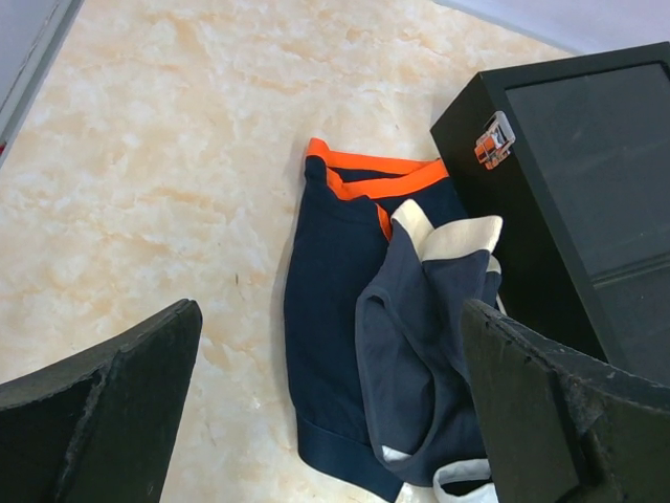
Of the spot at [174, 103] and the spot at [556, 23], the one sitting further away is the spot at [556, 23].
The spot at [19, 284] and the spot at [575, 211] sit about forty-five centimetres from each other.
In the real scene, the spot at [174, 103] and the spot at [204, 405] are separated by twenty-seven centimetres, point to point.
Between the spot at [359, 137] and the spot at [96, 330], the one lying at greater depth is the spot at [359, 137].
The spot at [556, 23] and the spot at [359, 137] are thirty-two centimetres apart.
